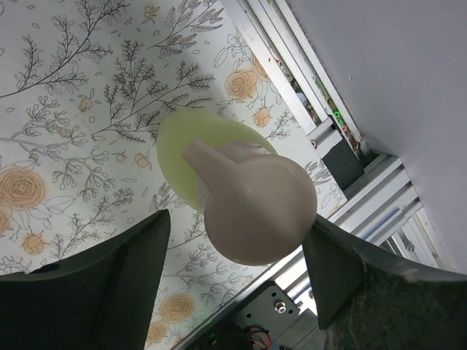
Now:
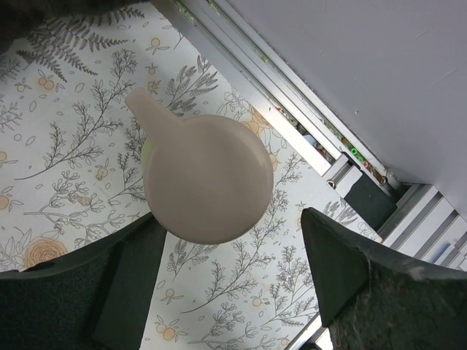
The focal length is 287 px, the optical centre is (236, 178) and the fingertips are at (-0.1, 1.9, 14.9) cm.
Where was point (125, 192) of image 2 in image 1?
[111, 129]
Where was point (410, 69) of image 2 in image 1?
[419, 49]
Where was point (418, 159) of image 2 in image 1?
[394, 133]
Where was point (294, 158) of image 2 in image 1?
[286, 116]
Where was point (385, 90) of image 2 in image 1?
[387, 63]
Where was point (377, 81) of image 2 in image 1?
[382, 53]
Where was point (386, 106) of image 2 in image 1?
[382, 78]
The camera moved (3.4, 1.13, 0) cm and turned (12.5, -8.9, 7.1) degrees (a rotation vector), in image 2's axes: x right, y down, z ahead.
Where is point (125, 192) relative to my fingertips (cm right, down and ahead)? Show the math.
Match in image 1: (111, 129)
Lens distortion: small
With the camera's turn undone = (111, 129) rotated by (-12.5, 8.9, -7.1) degrees = (161, 205)
Shift in x = 161 - 125 = 36 px
Pixels from centre = 161 - 236 = -75 px
Depth = (focal length * move right - pixels from centre * move ahead) / shift = (287 * 3.4 - (-75) * 0) / 36 = (975.8 - 0) / 36 = 975.8 / 36 = 27.1 cm
Right of the camera = (x - centre x) * depth / focal length = (125 - 236) * 27.1 / 287 = -10.5 cm
Down from the camera = (y - centre y) * depth / focal length = (192 - 178) * 27.1 / 287 = 1.3 cm
From the fingertips = (right, down, depth) - fingertips = (-10.5, 1.3, 27.1) - (-0.1, 1.9, 14.9) = (-10.4, -0.6, 12.2) cm
Is that point where the fingertips would close? no
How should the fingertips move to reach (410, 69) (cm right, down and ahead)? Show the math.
Match in image 1: (419, 49)
Lens distortion: small
With the camera's turn undone = (419, 49) rotated by (-12.5, 8.9, -7.1) degrees = (455, 84)
Shift in x = 455 - 410 = 45 px
Pixels from centre = 455 - 236 = 219 px
Depth = (focal length * move right - pixels from centre * move ahead) / shift = (287 * 3.4 - 219 * 0) / 45 = (975.8 - 0) / 45 = 975.8 / 45 = 21.7 cm
Right of the camera ≈ 13.4 cm
Down from the camera ≈ -8.4 cm
From the fingertips = (right, down, depth) - fingertips = (13.4, -8.4, 21.7) - (-0.1, 1.9, 14.9) = (13.5, -10.3, 6.8) cm
Is that point where the fingertips would close? no
